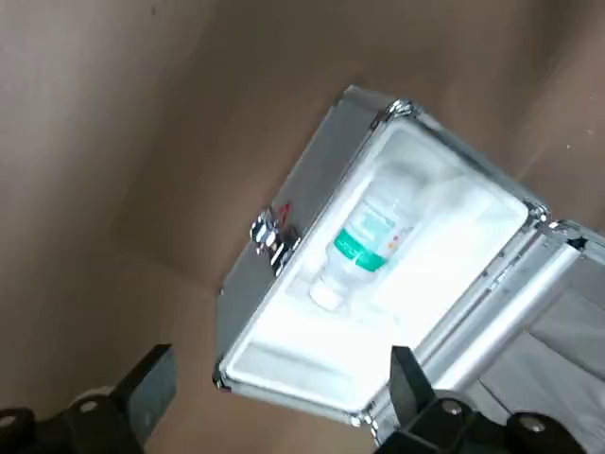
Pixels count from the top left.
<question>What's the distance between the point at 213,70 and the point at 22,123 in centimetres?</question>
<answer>about 15.6 cm</answer>
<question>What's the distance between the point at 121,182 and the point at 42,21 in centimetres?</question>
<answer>about 12.5 cm</answer>
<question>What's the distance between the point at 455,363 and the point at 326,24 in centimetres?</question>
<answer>about 30.5 cm</answer>
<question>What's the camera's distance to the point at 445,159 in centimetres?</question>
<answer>about 24.2 cm</answer>
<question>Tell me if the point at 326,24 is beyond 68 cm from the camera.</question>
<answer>no</answer>
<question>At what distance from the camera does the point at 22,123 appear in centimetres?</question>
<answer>about 28.7 cm</answer>
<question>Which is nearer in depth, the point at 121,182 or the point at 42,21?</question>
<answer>the point at 42,21</answer>
